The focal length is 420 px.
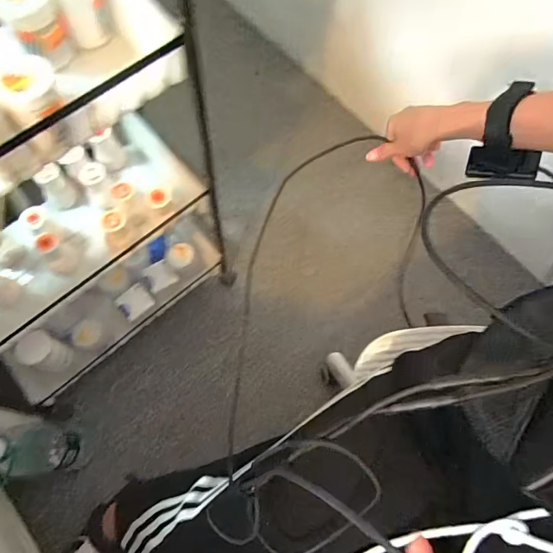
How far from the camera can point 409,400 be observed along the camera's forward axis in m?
0.32

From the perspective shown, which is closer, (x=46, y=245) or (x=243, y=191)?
(x=46, y=245)

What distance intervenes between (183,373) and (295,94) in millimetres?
832

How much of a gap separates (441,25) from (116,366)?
1.02 metres

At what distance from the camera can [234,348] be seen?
959 millimetres

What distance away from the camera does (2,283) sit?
59.5 centimetres

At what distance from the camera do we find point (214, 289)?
39.70 inches

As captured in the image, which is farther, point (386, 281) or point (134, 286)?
point (386, 281)

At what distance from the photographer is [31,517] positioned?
744 mm

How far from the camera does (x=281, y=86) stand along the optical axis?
4.108 feet

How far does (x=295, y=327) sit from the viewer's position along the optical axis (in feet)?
3.24

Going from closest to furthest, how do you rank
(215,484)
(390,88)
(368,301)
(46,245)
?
1. (215,484)
2. (46,245)
3. (368,301)
4. (390,88)

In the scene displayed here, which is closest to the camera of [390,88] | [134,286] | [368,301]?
[134,286]

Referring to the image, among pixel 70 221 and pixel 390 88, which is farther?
pixel 390 88

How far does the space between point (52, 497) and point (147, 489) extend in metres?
0.19

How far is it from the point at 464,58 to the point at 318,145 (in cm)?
37.5

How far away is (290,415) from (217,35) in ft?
3.67

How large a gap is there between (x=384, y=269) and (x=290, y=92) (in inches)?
22.66

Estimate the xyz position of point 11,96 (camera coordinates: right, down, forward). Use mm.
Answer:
(-239, -160, 377)

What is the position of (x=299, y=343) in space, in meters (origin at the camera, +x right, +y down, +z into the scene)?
(0.050, 0.164, 0.973)

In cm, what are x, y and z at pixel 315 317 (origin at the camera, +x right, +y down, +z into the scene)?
(9.0, 10.5, 100.0)

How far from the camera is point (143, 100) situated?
0.47 meters

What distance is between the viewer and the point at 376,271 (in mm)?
1064
